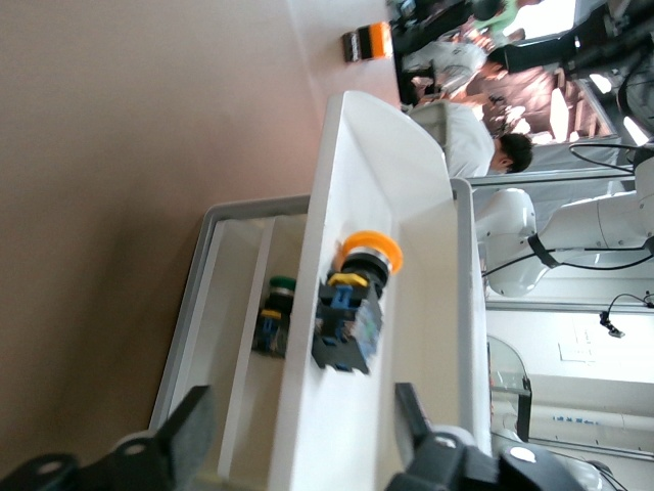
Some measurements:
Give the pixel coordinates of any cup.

No cup visible.

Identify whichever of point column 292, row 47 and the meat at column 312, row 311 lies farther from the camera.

Can't see any meat.

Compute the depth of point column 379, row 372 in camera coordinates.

30 cm.

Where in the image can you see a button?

column 353, row 307

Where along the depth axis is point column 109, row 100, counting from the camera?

34 cm.

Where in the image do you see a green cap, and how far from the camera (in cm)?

column 283, row 282, 40 cm

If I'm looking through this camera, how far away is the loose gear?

No loose gear visible.

